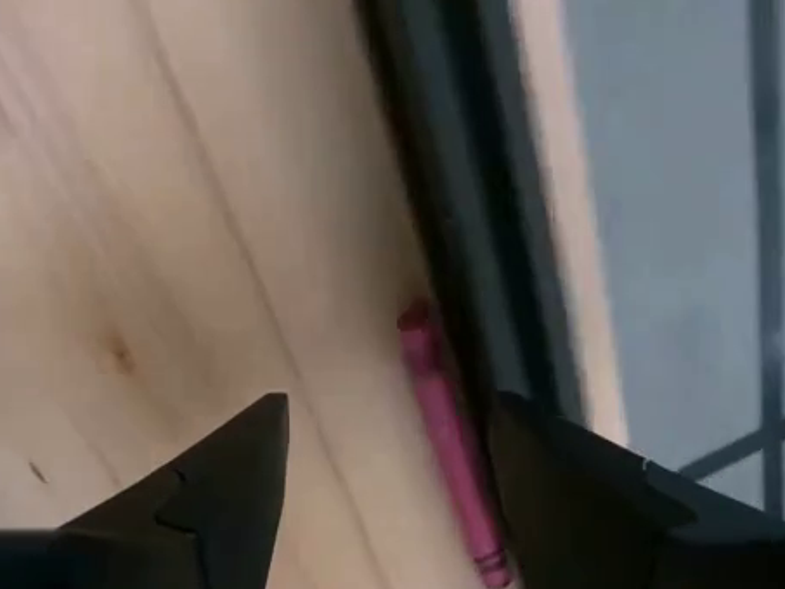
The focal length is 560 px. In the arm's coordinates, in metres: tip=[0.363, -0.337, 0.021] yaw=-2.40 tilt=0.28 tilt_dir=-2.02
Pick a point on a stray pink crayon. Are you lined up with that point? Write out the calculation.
Stray pink crayon: at (451, 433)
Where the gripper would land: (368, 381)
Error right in the image ≈ 0.015 m
Error up in the image ≈ -0.009 m
Image right, in the arm's axes = (cos(yaw), sin(yaw)) = (cos(-2.40), sin(-2.40)) = (-0.737, -0.675)
Image up, in the arm's axes = (-sin(yaw), cos(yaw)) = (0.675, -0.737)
Move = error right * image right + error up * image up = 0.015 * (-0.737, -0.675) + (-0.009) * (0.675, -0.737) = (-0.017, -0.003) m
New position = tip + move = (0.363, -0.337) + (-0.017, -0.003) = (0.346, -0.340) m
Distance to move = sqrt((-0.017)^2 + (-0.003)^2) = 0.017 m
Lined up (within 0.02 m)? 0.017 < 0.02, so yes
